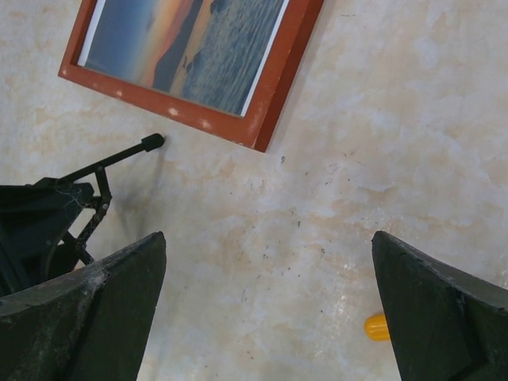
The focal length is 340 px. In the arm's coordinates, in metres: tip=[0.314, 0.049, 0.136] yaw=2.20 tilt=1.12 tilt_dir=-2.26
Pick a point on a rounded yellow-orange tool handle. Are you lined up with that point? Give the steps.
Rounded yellow-orange tool handle: pixel (377, 329)
Going straight down, the gripper lands at: (347, 247)
Error right in the picture ≈ 0.022 m
Error up in the picture ≈ -0.055 m
Picture right, in the arm's axes = (cos(yaw), sin(yaw)) = (cos(2.20), sin(2.20)) = (-0.589, 0.808)
Picture up, in the arm's axes = (-sin(yaw), cos(yaw)) = (-0.808, -0.589)
Move = error right × picture right + error up × picture up = 0.022 × (-0.589, 0.808) + (-0.055) × (-0.808, -0.589) = (0.031, 0.050) m
Target = tip + move = (0.314, 0.049) + (0.031, 0.050) = (0.345, 0.099) m
Length of the move = √(0.031² + 0.050²) = 0.059 m
Lined up (within 0.02 m)? 0.059 ≥ 0.02, so no
